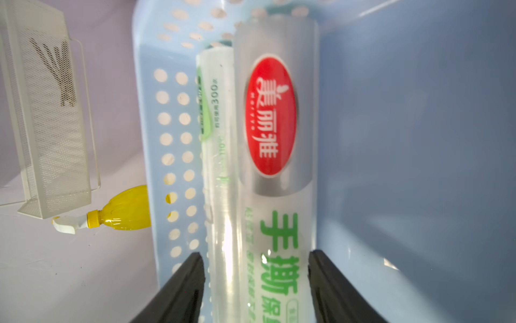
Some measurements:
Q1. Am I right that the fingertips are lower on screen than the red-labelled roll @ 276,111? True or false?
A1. true

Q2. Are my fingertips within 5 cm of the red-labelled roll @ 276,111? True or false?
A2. false

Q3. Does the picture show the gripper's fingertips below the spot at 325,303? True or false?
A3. false

